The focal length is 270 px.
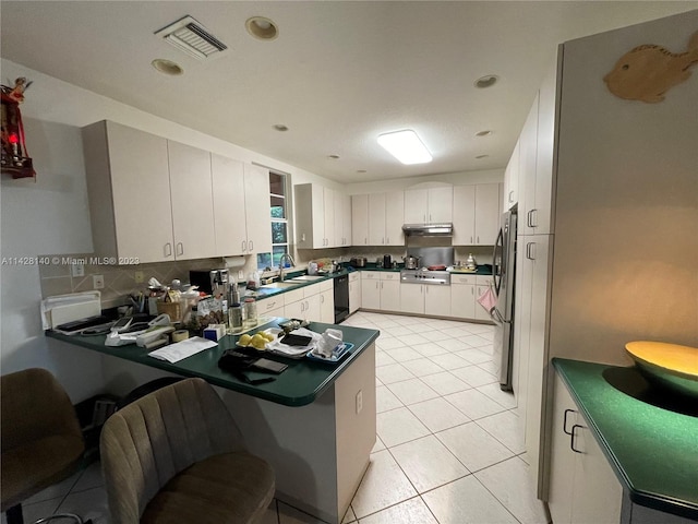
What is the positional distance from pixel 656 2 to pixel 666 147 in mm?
864

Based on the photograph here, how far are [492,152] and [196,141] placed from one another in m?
3.71

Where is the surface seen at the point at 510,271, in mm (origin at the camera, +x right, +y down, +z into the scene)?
(1364, 78, 2246)

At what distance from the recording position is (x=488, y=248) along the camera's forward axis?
15.9 ft

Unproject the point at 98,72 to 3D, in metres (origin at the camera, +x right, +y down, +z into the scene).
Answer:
(-1.68, -1.27, 1.79)

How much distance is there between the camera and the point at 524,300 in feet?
5.87

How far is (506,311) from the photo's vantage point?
2365mm

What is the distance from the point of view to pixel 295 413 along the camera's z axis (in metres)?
1.35

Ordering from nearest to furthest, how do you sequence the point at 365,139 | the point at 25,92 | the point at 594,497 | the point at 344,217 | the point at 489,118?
the point at 594,497
the point at 25,92
the point at 489,118
the point at 365,139
the point at 344,217

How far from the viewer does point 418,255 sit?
5254 millimetres

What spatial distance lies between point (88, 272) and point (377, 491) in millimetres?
2540

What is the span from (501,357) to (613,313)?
1546mm

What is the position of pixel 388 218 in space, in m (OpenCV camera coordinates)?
(0.78, -0.84, 5.21)

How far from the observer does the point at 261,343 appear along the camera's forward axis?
1.40 metres

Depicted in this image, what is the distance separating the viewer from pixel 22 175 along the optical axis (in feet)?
5.47

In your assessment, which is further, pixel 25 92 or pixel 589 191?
pixel 25 92

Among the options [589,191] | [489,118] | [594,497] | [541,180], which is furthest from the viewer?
[489,118]

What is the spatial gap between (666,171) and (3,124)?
3.35m

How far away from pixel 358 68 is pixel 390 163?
2.45m

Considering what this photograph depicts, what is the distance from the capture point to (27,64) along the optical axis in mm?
1715

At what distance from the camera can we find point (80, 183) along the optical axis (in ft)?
6.51

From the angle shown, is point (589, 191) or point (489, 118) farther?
point (489, 118)

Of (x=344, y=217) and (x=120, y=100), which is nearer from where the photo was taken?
(x=120, y=100)
